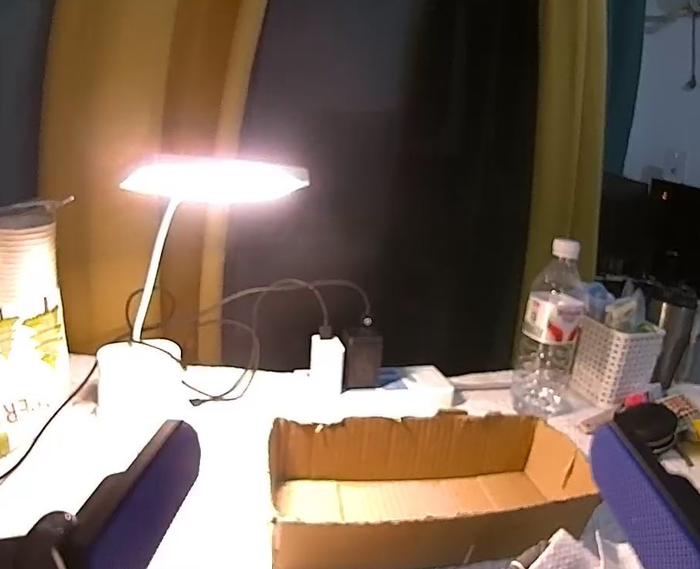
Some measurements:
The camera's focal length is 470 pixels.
| camera-nearest of pixel [111, 201] and the lit desk lamp located at [214, 179] | the lit desk lamp located at [214, 179] |
| pixel [391, 117] to the lit desk lamp located at [214, 179] dist | 712 millimeters |
| Euclidean pixel [94, 167]–pixel [635, 195] | 1860 millimeters |
| distant one of pixel [635, 195], pixel [428, 241] | pixel [635, 195] |
| farther item, pixel [691, 146] vs pixel [391, 117] | pixel [691, 146] |
